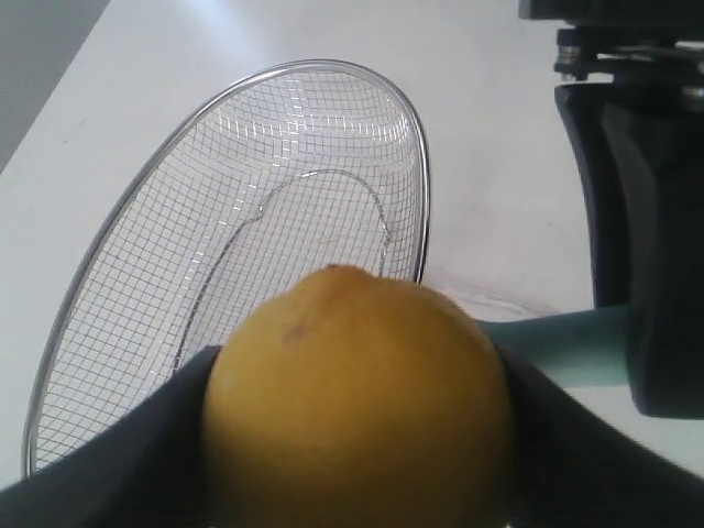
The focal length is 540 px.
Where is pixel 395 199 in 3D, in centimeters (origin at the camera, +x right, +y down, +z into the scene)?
(2.9, -2.5, 34.6)

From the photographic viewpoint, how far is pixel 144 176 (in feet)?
1.181

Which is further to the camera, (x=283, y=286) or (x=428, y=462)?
(x=283, y=286)

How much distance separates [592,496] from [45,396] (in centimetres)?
32.4

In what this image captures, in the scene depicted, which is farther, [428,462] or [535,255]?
[535,255]

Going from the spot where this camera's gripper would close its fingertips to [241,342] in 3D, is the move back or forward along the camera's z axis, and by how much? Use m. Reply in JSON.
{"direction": "back", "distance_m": 0.029}

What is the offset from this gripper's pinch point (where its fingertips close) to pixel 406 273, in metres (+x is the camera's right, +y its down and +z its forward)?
(0.032, -0.011, 0.206)

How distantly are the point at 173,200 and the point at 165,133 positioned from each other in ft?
0.406

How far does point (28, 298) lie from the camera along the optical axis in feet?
1.479

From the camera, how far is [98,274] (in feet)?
1.147

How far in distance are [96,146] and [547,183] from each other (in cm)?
40.3

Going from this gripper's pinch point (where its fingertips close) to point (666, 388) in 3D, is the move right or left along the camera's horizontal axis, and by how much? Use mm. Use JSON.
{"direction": "right", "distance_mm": 70}

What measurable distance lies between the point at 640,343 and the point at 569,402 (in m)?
0.044

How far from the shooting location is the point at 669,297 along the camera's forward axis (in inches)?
4.68

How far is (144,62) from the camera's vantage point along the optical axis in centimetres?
54.3

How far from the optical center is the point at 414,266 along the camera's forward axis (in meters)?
0.257

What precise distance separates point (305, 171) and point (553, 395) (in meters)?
0.310

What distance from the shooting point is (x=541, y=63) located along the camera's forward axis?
363 millimetres

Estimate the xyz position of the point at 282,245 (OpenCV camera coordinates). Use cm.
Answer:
(-4.7, 0.4, 37.0)

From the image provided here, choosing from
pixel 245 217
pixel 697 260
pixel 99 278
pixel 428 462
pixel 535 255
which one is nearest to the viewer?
pixel 428 462

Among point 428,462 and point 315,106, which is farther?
point 315,106

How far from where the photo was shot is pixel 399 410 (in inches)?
3.10

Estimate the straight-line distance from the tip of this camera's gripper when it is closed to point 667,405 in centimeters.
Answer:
7.2

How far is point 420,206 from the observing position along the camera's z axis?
0.270m

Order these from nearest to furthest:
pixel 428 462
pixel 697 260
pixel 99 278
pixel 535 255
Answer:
pixel 428 462 < pixel 697 260 < pixel 535 255 < pixel 99 278

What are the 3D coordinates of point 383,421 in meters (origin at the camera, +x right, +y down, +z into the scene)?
(0.005, 0.026, 0.078)

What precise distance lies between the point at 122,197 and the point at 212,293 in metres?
0.086
